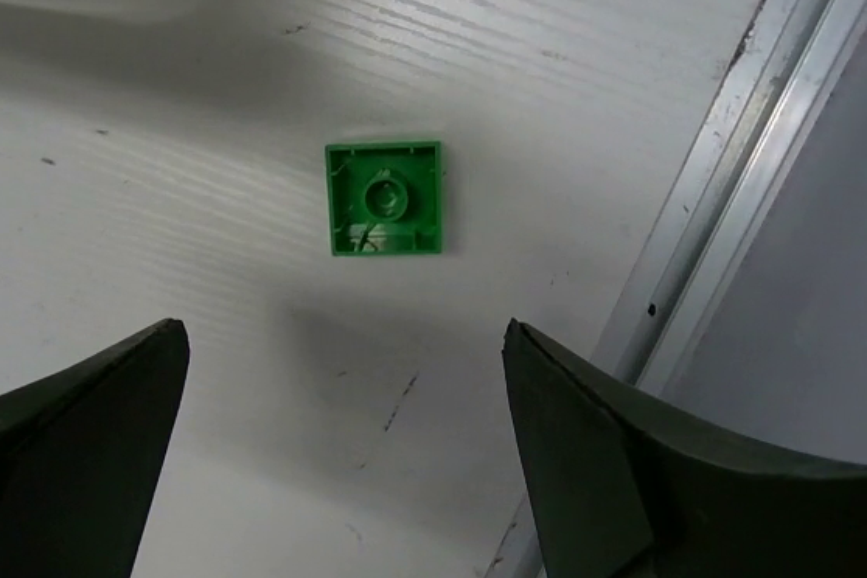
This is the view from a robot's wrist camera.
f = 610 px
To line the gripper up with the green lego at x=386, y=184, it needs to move 10 millimetres to the right.
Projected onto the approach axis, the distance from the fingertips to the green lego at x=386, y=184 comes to 45 millimetres.
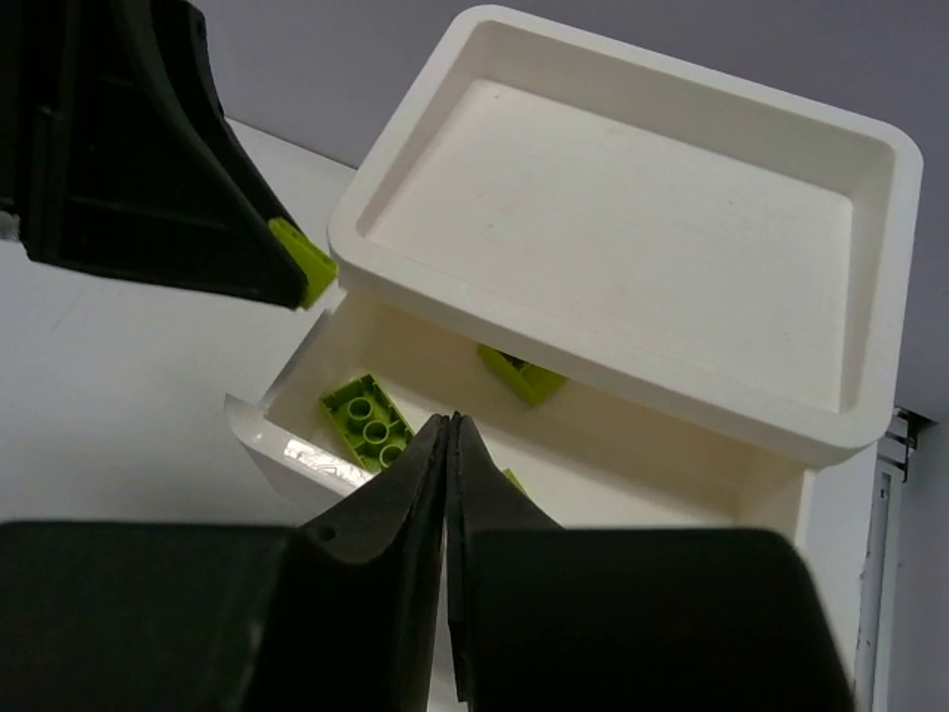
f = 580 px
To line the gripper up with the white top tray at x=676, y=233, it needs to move 113 millimetres to the right.
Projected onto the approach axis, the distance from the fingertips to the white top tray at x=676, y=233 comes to 168 millimetres.
